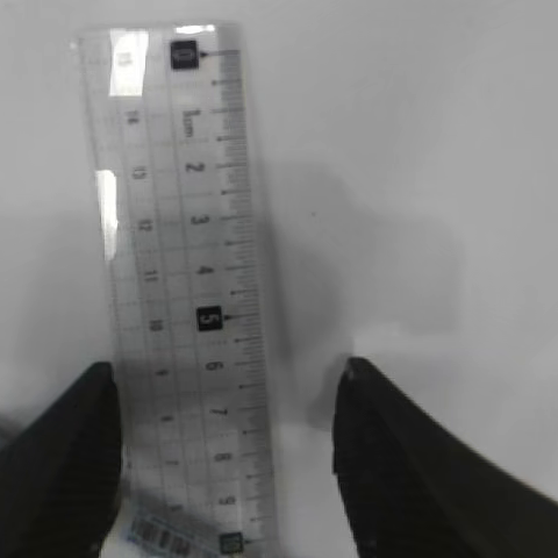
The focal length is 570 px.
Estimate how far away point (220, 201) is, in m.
0.115
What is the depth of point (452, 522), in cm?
6.6
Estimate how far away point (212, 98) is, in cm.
11.0
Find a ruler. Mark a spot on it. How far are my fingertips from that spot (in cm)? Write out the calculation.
Where the fingertips would meet: at (225, 376), depth: about 12.1 cm
Ruler: at (162, 86), depth: about 10.9 cm
Forward = object depth - fingertip depth = 10.9 - 12.1 = -1.2 cm
Right of the fingertips: about -1.2 cm
Down from the fingertips: about -5.8 cm
Total distance = sqrt(forward^2 + right^2 + down^2) = sqrt((-1.2)^2 + (-1.2)^2 + (-5.8)^2) = 6.0 cm
